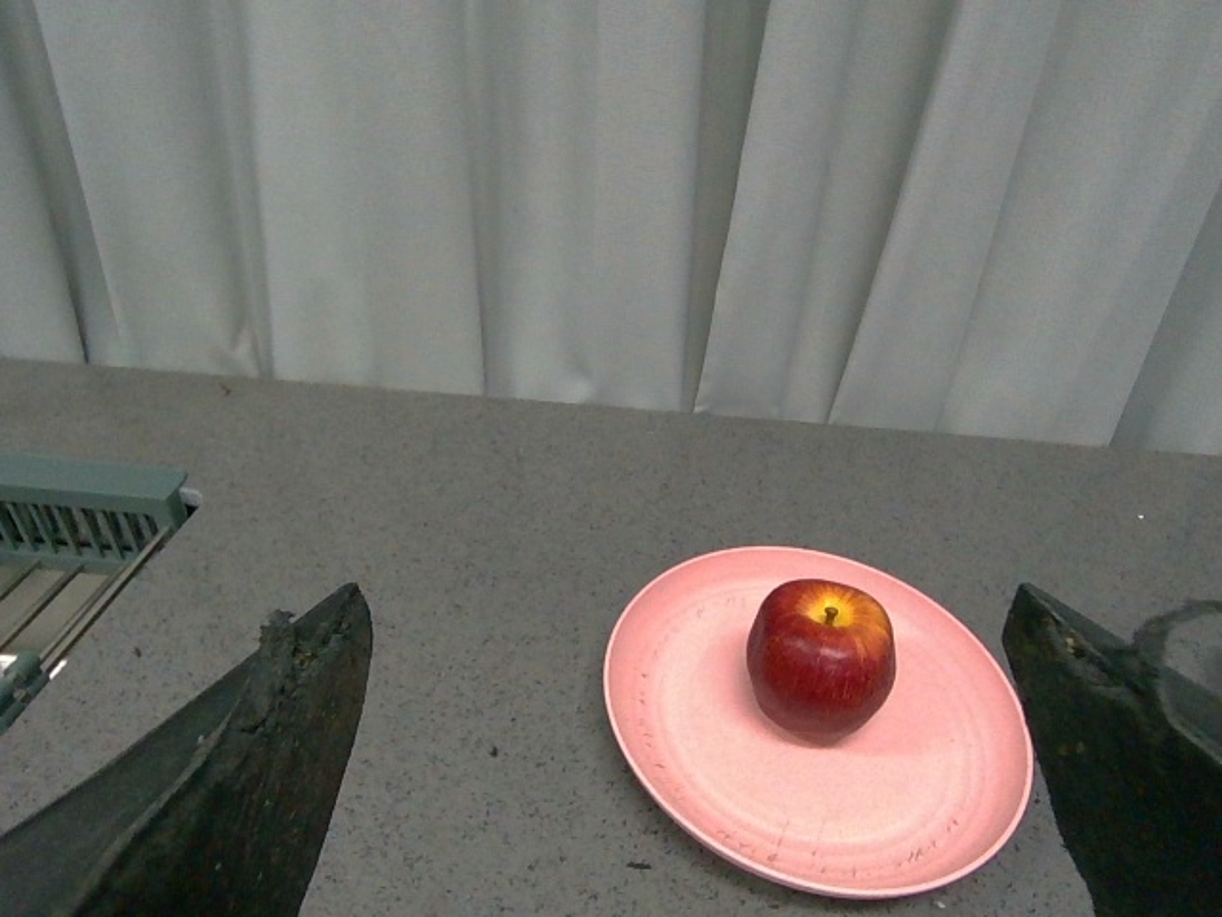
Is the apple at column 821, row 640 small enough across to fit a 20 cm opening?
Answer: Yes
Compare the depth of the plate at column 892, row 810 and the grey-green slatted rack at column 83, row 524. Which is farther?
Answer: The grey-green slatted rack
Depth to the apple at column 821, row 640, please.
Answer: Approx. 37.9 cm
